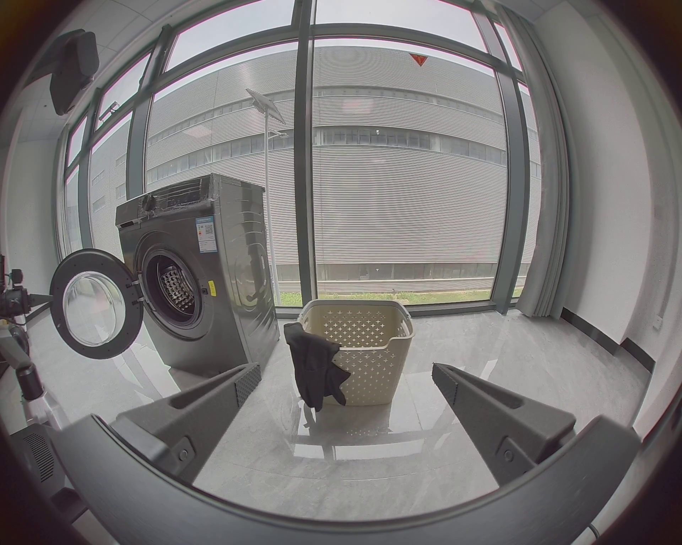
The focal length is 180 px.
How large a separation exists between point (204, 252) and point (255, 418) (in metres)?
0.637

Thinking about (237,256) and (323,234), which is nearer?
(237,256)

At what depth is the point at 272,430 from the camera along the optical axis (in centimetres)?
51.3

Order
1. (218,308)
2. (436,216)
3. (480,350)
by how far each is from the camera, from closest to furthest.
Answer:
(218,308)
(480,350)
(436,216)

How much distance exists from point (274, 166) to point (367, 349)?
1.112 m

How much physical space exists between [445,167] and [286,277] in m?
1.263

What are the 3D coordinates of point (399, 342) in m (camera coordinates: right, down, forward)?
(0.171, 0.209, 0.512)

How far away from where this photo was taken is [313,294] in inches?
45.65

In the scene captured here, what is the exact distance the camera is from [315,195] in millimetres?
1031

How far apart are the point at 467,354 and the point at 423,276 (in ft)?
1.901

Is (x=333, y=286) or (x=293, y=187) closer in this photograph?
(x=293, y=187)

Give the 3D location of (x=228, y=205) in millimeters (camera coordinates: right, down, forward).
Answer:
(-376, -224, 536)

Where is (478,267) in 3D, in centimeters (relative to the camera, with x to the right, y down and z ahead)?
(104.5, -3.6, 120.5)

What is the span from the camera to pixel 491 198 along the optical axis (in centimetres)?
103.3

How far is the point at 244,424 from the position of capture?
1.698 ft

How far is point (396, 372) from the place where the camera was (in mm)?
558

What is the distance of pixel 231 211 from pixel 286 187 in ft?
1.890

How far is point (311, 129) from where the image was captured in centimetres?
88.5

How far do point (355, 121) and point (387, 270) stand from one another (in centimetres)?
94.2

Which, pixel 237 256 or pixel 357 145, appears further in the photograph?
pixel 357 145

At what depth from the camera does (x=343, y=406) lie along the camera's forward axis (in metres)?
0.626

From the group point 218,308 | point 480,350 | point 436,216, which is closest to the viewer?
point 218,308

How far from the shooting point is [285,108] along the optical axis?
88.8 cm
